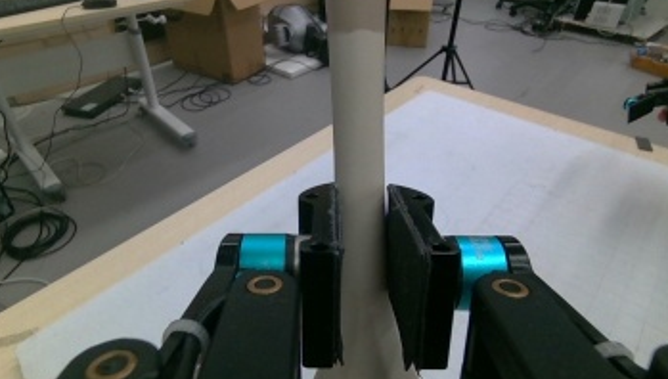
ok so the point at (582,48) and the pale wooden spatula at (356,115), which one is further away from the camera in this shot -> point at (582,48)
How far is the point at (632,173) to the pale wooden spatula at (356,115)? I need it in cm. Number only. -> 72.4
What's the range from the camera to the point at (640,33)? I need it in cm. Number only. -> 317.9
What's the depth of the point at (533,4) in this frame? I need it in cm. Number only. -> 364.6
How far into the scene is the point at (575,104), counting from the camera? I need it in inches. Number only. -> 92.0
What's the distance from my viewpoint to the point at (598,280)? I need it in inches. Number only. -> 18.6
